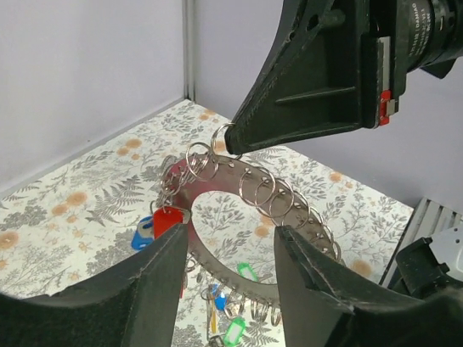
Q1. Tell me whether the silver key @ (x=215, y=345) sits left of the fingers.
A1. yes

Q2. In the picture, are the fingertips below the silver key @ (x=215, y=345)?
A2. no

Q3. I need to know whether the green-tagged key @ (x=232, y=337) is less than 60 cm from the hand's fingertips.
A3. yes

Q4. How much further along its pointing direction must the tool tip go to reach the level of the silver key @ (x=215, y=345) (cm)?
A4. 5.9

